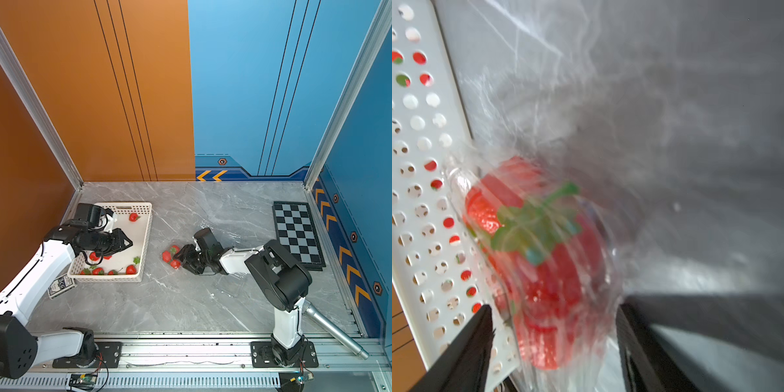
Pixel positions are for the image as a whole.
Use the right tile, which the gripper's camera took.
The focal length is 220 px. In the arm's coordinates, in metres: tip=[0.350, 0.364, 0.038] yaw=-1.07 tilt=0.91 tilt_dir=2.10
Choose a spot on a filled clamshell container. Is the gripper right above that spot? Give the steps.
Filled clamshell container: at (598, 244)
Spot straight below the gripper: (557, 316)
Gap right in the image ≈ 0.002 m
Gap up in the image ≈ 0.029 m
Image right, in the arm's axes = (cos(yaw), sin(yaw)) = (cos(-1.07), sin(-1.07)) = (0.480, -0.877)
Image up, in the arm's axes = (-sin(yaw), cos(yaw)) = (0.877, 0.480)
Move = gap right × image right + gap up × image up = 0.002 × (0.480, -0.877) + 0.029 × (0.877, 0.480) = (0.026, 0.012) m
Goal = tip + move = (0.350, 0.364) + (0.026, 0.012) = (0.376, 0.376) m
Distance to move = √(0.026² + 0.012²) = 0.029 m
Lined up (within 0.02 m)? 0.029 ≥ 0.02, so no
